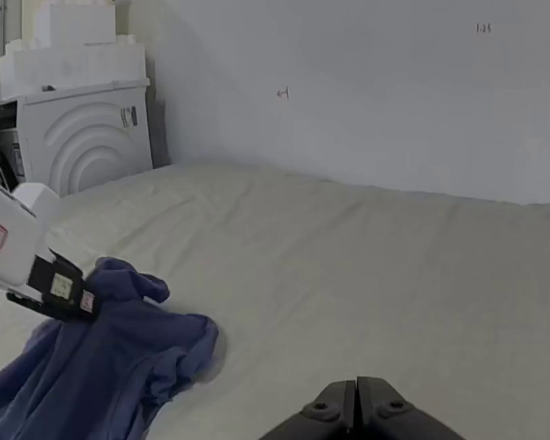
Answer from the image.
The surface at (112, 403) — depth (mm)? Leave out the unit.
336
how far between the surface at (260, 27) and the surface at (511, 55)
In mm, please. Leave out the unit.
820
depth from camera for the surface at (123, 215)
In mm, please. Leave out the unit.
915
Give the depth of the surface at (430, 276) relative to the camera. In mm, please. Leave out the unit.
547
